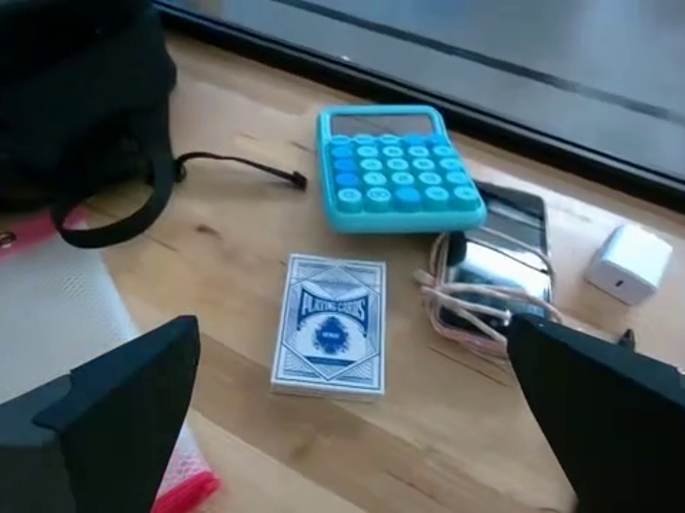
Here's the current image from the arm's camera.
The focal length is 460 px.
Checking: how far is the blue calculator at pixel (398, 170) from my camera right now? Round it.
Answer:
13 in or so.
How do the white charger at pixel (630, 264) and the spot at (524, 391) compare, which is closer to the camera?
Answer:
The nearer one is the spot at (524, 391).
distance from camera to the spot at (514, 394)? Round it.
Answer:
11 in from the camera.
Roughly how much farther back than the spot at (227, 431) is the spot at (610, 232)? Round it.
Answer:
Close to 4 in.
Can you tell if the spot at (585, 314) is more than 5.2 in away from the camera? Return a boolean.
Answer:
true
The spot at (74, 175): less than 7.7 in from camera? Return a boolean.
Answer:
false
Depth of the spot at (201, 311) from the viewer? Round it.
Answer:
Estimated at 12 in.
